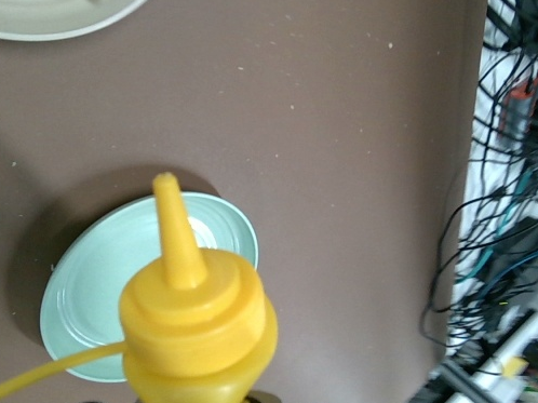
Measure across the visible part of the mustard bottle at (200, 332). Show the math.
Physical size: about 4.0 cm
Edges: (120, 310), (272, 353)
Size in the image = sqrt((272 - 120)^2 + (353 - 310)^2) = 158 px
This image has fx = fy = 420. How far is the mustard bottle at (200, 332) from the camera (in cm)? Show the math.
Depth = focal length * physical size / size in the image = 420 * 4.0 / 158 = 10.6 cm
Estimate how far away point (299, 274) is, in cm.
52.0
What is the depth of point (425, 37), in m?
0.43
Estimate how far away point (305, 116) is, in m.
0.39
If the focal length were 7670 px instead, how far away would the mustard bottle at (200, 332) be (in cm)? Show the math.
Depth = focal length * physical size / size in the image = 7670 * 4.0 / 158 = 194.2 cm
